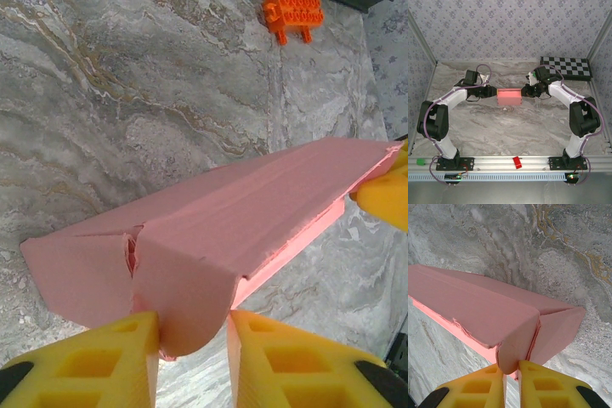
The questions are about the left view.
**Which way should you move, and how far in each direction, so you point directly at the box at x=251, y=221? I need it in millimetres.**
19 right and 21 up

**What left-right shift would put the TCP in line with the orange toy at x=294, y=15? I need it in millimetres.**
108 right

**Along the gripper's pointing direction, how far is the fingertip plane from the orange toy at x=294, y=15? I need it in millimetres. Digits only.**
334

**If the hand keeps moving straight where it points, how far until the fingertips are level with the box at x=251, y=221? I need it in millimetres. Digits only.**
26

